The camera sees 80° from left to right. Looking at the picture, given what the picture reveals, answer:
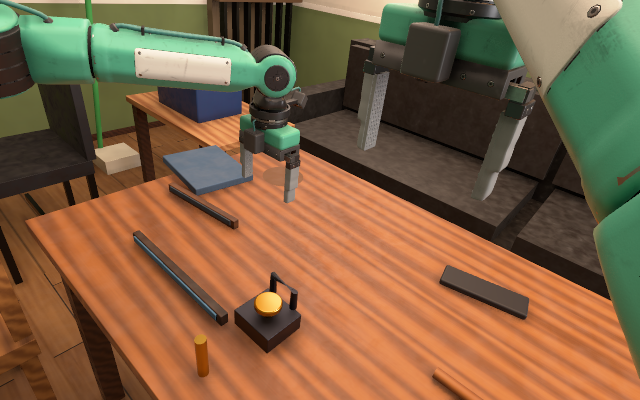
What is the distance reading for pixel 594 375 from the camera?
0.762 metres

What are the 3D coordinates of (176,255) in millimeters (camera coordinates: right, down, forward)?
(-348, 134, 930)

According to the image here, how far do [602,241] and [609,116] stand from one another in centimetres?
3.8

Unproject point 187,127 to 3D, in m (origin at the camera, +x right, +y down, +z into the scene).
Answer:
(-0.703, -0.385, 2.037)

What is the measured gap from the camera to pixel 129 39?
1.689 ft

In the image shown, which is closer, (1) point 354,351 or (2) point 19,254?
(1) point 354,351

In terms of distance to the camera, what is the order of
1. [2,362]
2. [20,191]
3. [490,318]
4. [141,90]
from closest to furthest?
[490,318] < [2,362] < [20,191] < [141,90]

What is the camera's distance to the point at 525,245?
1510 mm

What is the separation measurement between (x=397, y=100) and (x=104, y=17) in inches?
87.40

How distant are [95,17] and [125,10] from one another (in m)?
0.226

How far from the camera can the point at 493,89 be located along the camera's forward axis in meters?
0.270

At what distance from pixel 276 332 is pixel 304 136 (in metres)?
1.550

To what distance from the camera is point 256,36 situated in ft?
11.991

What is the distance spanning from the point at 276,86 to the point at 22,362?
1.026 meters

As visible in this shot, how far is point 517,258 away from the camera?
1.062m

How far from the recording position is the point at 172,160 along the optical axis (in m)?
1.282

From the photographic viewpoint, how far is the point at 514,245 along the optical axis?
5.050 feet

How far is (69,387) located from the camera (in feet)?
4.629

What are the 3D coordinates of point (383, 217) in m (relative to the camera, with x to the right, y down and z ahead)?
(0.193, 0.053, 1.167)

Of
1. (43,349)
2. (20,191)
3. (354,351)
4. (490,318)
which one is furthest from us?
(20,191)

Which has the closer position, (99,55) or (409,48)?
(409,48)

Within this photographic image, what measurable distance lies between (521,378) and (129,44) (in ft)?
2.875
